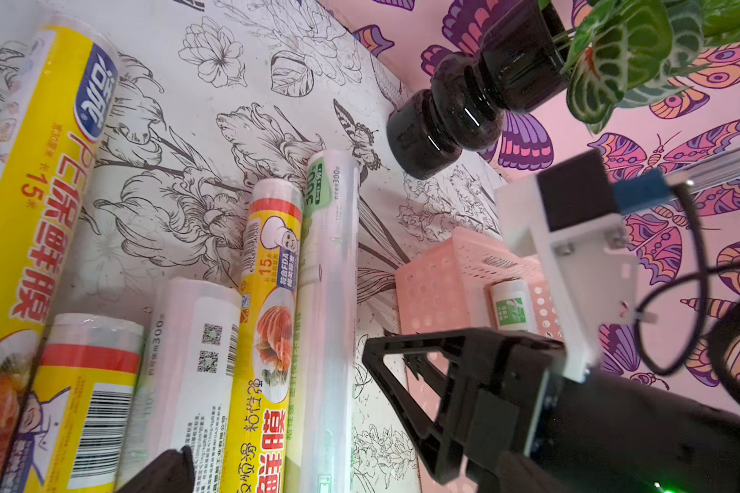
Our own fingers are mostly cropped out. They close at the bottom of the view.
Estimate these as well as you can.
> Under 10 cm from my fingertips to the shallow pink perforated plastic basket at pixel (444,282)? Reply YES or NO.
NO.
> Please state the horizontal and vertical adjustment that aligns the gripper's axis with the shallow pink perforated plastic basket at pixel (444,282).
Right 8.9 cm; down 4.2 cm.
